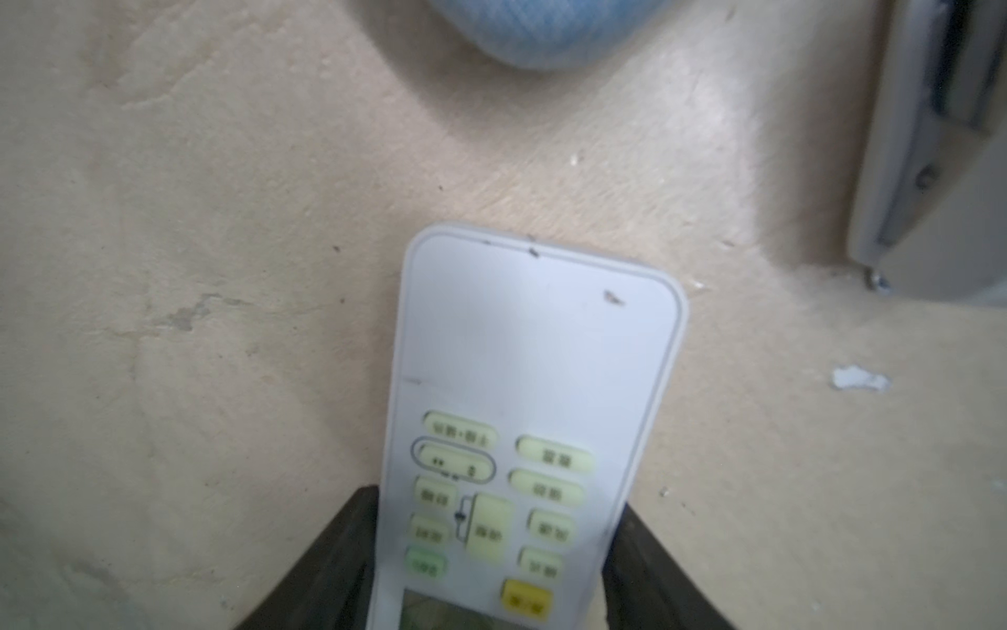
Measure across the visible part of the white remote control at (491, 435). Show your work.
Physical size ≈ 5.7 cm
Edge pixels: (386, 424), (642, 451)
Size in pixels = √((642 − 386)² + (451 − 424)²) = 257 px
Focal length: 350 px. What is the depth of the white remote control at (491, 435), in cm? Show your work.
Depth = focal length × physical size / size in pixels = 350 × 5.7 / 257 = 7.8 cm
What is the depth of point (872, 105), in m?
0.065
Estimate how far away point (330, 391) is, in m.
0.100
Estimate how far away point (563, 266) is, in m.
0.070
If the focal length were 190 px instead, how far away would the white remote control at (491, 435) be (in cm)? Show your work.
Depth = focal length × physical size / size in pixels = 190 × 5.7 / 257 = 4.2 cm
